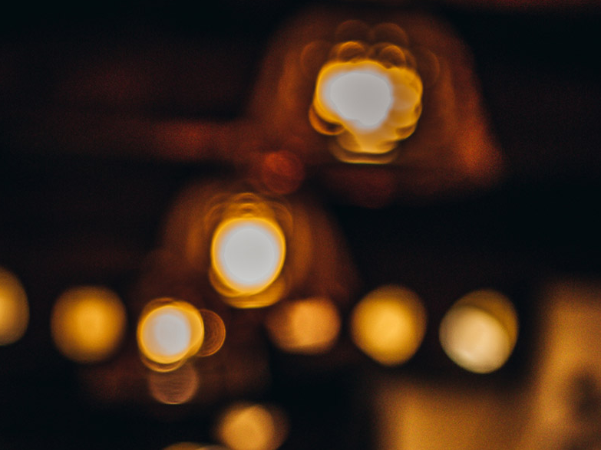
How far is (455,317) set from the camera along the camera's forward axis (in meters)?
9.50

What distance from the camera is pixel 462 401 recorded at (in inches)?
420

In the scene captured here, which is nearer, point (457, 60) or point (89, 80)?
point (457, 60)

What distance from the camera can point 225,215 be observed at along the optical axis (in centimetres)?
455

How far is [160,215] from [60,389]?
4.47m

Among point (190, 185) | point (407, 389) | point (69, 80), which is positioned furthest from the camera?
point (407, 389)

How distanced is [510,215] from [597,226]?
13.4 inches

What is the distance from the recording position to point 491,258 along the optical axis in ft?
26.3

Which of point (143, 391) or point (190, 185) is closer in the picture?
point (143, 391)

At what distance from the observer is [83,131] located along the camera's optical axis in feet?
20.9

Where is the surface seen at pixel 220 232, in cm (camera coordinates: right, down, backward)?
(-18, 2, -453)

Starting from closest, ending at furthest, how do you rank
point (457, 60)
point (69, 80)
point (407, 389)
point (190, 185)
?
point (457, 60) < point (69, 80) < point (190, 185) < point (407, 389)

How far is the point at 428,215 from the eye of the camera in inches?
312

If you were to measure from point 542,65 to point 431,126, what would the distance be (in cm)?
248

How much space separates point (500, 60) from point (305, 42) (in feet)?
7.87

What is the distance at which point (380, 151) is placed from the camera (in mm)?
3985

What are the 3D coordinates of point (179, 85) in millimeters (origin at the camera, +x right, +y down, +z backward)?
(-370, -427, -6147)

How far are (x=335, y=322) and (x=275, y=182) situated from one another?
0.72 meters

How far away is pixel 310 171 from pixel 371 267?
3.73 meters

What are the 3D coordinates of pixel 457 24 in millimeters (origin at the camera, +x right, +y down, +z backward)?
(471, -610, -6213)

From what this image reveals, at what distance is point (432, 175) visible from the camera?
163 inches

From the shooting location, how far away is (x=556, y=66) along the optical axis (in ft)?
21.1
